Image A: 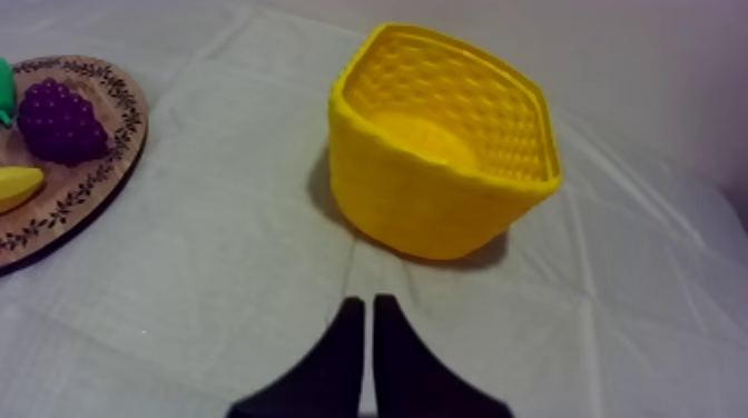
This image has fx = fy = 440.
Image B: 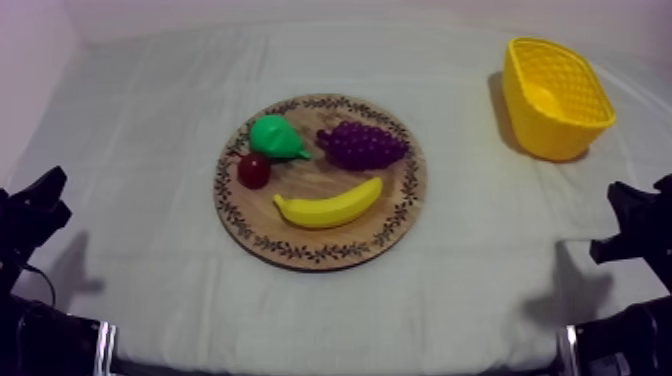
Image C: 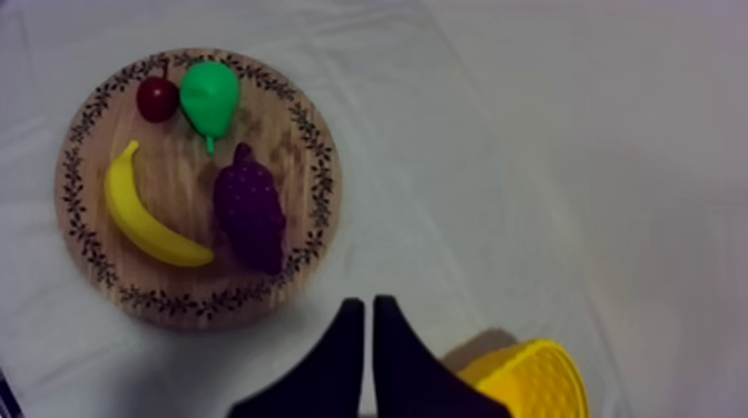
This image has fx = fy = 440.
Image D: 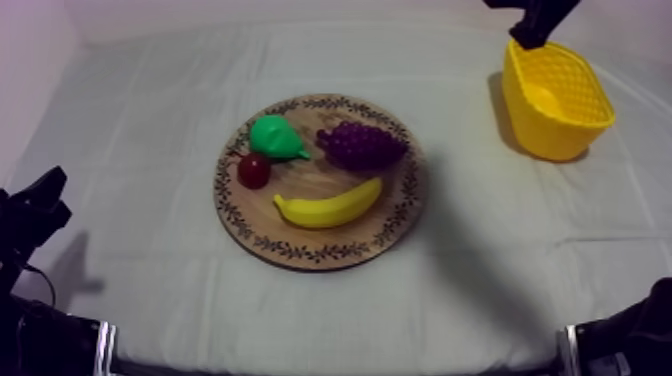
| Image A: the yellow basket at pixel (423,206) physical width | 6.3 inches |
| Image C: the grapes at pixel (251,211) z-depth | 14.9 inches |
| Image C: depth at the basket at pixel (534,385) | 19.0 inches |
